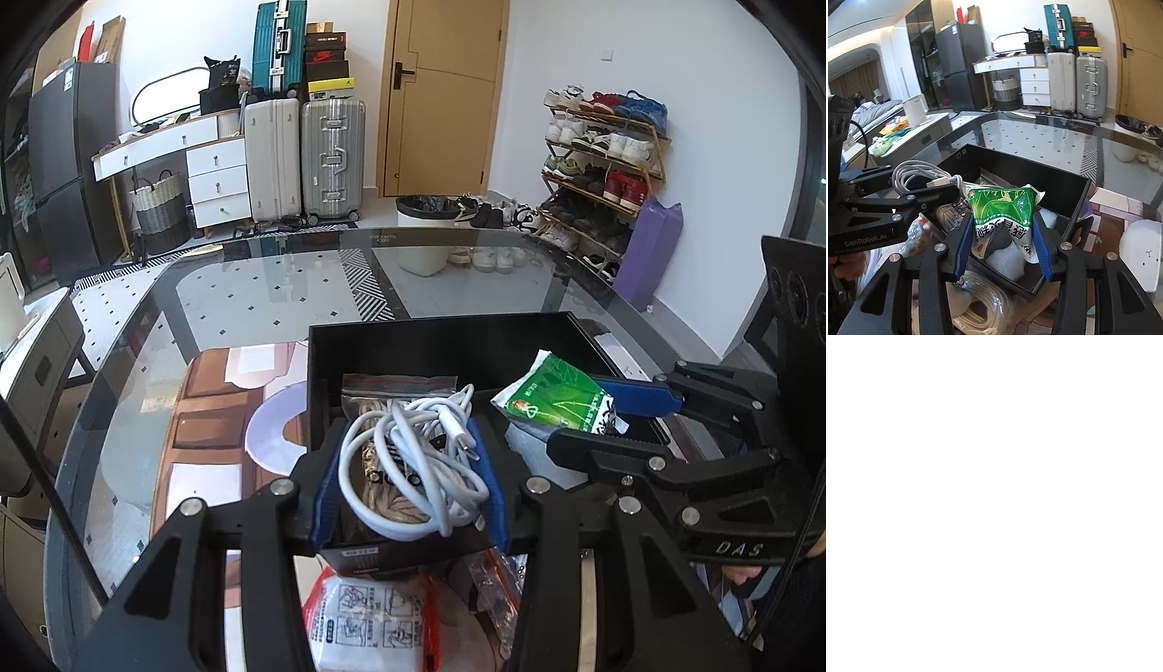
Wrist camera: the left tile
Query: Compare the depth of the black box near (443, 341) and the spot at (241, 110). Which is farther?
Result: the spot at (241, 110)
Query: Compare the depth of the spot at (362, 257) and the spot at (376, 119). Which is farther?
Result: the spot at (376, 119)
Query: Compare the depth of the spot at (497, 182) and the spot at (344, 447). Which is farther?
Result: the spot at (497, 182)
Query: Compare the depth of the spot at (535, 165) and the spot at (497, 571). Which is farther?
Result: the spot at (535, 165)
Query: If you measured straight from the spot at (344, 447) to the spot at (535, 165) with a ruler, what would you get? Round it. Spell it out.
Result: two hundred thirty-three centimetres
